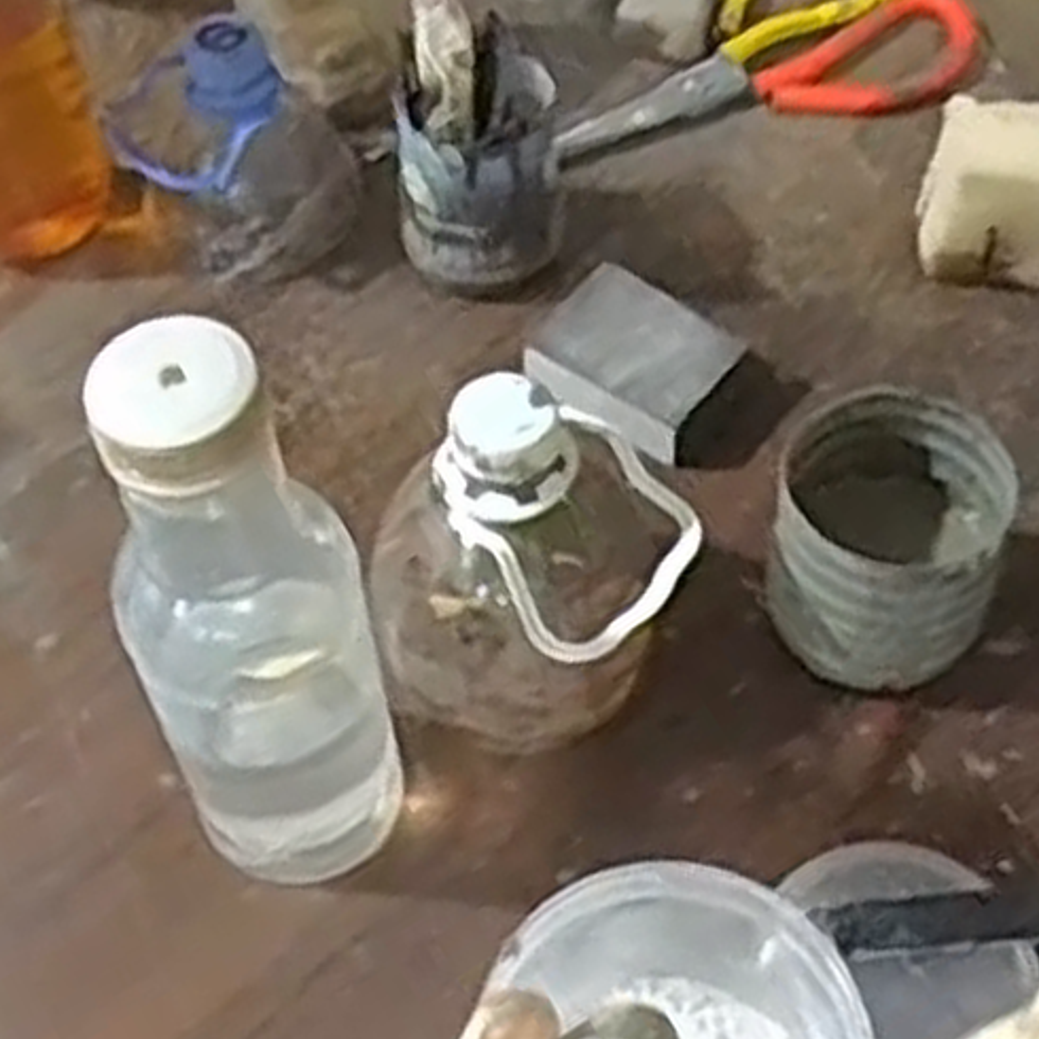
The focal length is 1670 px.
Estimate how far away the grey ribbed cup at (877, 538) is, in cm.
54.6
